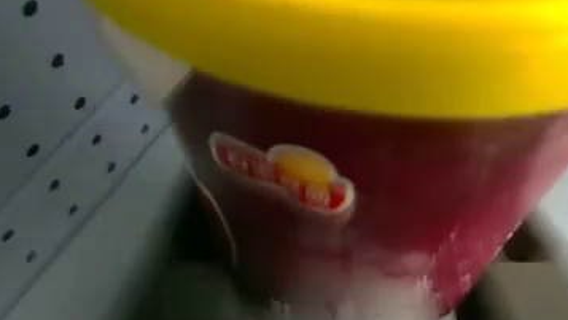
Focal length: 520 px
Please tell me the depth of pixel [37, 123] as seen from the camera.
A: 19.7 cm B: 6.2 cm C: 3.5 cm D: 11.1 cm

A

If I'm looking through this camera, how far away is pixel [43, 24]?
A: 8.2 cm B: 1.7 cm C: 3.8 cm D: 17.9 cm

D

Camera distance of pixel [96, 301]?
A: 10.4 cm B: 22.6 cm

B

